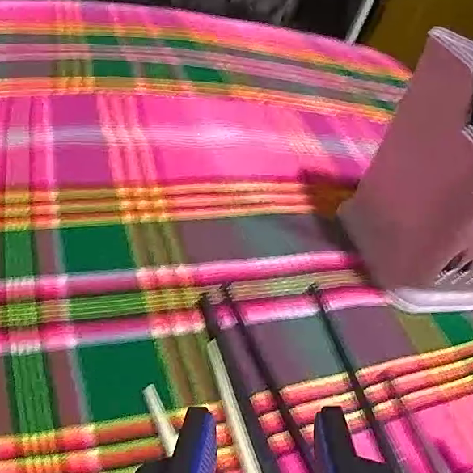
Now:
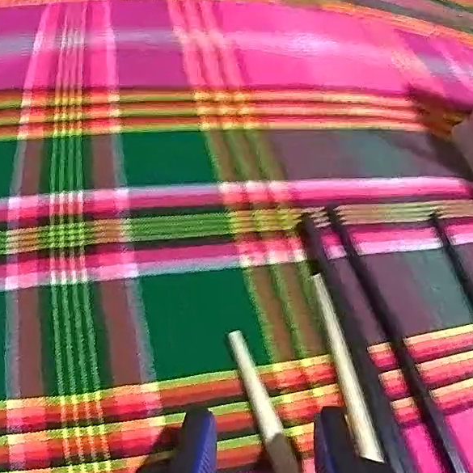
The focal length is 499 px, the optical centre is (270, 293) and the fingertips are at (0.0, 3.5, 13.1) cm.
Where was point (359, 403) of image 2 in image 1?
[244, 440]
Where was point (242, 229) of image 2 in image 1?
[154, 307]
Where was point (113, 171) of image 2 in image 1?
[55, 260]
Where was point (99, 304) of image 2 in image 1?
[49, 368]
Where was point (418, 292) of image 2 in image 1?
[296, 351]
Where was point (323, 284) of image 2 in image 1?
[217, 348]
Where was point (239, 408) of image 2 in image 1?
[151, 444]
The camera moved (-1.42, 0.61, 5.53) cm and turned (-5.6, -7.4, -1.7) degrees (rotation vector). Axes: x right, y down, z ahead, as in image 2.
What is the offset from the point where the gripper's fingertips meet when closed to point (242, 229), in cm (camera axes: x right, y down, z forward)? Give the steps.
Same point in image 1: (154, 307)
Lens distortion: small
Corrected for the turn = (154, 307) rotated by (5.6, 7.4, 1.7) degrees = (221, 256)
Shift in y = 256 - 229 = 27 px
Pixels from centre = 256 - 293 = -37 px
Depth = (focal length * move down - pixels from centre * move ahead) / shift = (499 * 0.61 - (-37) * 5.53) / 27 = (304.39 - (-204.61)) / 27 = 509 / 27 = 18.9 cm
Right of the camera = (x - centre x) * depth / focal length = (242 - 270) * 18.9 / 499 = -1.1 cm
Down from the camera = (y - centre y) * depth / focal length = (229 - 293) * 18.9 / 499 = -2.4 cm
Offset = (right, down, depth) - fingertips = (-1.1, -2.4, 18.9) - (0.0, 3.5, 13.1) = (-1.1, -5.9, 5.8) cm
Between the fingers? no
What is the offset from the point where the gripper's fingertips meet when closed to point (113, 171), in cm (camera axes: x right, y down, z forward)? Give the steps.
Same point in image 1: (55, 260)
Lens distortion: too large to triangulate
Depth ≈ 18.2 cm
Right of the camera ≈ -6.1 cm
Down from the camera ≈ -4.7 cm
Offset = (right, down, depth) - fingertips = (-6.1, -4.7, 18.2) - (0.0, 3.5, 13.1) = (-6.1, -8.2, 5.1) cm
Between the fingers? no
